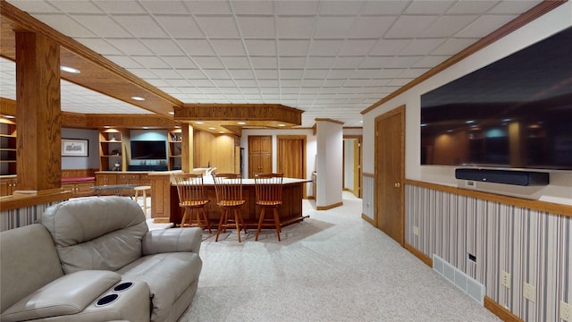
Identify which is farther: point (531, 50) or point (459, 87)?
point (459, 87)

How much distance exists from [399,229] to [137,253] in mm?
3477

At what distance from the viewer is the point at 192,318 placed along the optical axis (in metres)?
1.99

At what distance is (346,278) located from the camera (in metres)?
2.62

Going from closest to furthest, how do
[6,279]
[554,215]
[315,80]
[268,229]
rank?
[6,279] → [554,215] → [315,80] → [268,229]

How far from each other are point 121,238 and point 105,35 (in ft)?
5.85

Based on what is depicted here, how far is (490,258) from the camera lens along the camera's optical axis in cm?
211

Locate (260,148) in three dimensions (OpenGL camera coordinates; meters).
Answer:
(-0.84, 0.40, -7.91)

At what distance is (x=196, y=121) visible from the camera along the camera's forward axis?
189 inches

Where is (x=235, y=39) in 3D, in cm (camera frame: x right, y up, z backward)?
(-46, 111, -218)

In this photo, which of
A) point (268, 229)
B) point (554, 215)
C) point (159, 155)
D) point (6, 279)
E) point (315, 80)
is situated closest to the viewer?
point (6, 279)

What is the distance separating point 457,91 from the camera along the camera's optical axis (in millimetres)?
2277

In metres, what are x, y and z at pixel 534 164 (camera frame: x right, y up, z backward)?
(1.71, -0.02, -1.64)

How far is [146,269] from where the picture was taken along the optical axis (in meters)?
1.87

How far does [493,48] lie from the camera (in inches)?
81.6

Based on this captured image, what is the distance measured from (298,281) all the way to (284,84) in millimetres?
2544

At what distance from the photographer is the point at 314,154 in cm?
785

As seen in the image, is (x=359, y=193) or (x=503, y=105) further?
(x=359, y=193)

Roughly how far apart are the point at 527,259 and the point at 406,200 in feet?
5.70

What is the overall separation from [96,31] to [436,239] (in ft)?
13.3

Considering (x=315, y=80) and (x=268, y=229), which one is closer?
(x=315, y=80)

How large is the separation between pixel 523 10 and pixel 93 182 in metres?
8.97

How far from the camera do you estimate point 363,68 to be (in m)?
2.83
